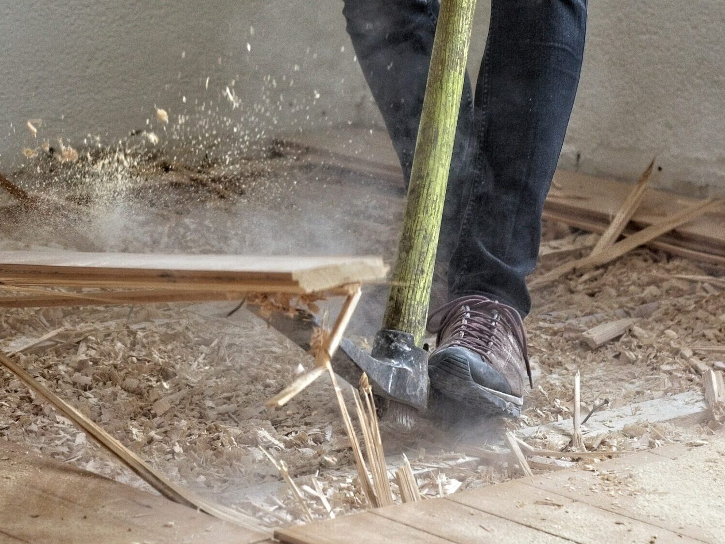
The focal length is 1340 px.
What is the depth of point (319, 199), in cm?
317.3
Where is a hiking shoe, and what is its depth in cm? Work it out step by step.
Pixel: (479, 357)
Opposite edges: (462, 297), (495, 414)
Apparent size = sqrt((495 - 462)**2 + (414 - 297)**2) = 122 px
Real size ~ 16.9 cm
Distance from the camera = focal length * real size / apparent size = 1340 * 16.9 / 122 = 185.6 cm
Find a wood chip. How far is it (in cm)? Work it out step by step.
Pixel: (606, 331)
Opposite edges: (583, 341), (637, 319)
Apparent size = sqrt((637 - 583)**2 + (341 - 319)**2) = 58 px
Real size ~ 10.1 cm
Distance from the camera = focal length * real size / apparent size = 1340 * 10.1 / 58 = 233.3 cm
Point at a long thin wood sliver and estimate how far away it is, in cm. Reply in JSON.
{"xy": [120, 448], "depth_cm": 145.9}
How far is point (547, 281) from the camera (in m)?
2.630
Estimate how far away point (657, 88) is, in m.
2.971
